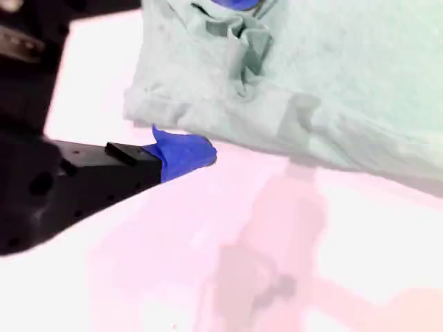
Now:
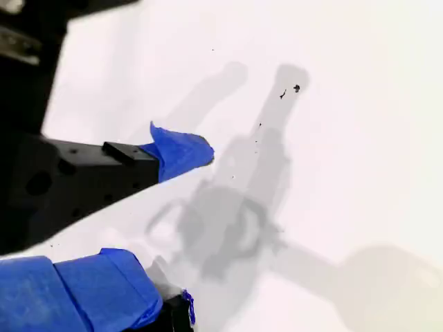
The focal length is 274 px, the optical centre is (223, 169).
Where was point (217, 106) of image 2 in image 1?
[374, 277]
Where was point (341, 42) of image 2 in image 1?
out of view
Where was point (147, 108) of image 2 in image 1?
[260, 269]
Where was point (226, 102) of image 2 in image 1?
[389, 272]
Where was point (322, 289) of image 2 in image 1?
out of view
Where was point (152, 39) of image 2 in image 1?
[250, 182]
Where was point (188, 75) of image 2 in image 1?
[315, 229]
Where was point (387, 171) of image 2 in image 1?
out of view
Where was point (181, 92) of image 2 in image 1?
[309, 252]
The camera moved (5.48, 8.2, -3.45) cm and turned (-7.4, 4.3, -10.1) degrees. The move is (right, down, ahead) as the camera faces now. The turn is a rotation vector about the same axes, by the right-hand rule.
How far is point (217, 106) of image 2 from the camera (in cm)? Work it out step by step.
Match in image 1: (374, 277)
Lens distortion: small
Corrected for the turn = (374, 277) rotated by (7.4, -4.3, 10.1) degrees = (326, 256)
Shift in y = 256 − 106 = 150 px
Pixels from centre = 256 − 169 = 87 px
Depth = (focal length × move down − pixels from centre × move ahead) / shift = (274 × 8.2 − 87 × (-3.45)) / 150 = (2246.8 − (-300.15)) / 150 = 2546.95 / 150 = 17.0 cm
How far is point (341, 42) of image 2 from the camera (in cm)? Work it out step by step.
Match in image 1: out of view, so can't triangulate
Depth ≈ 13.6 cm
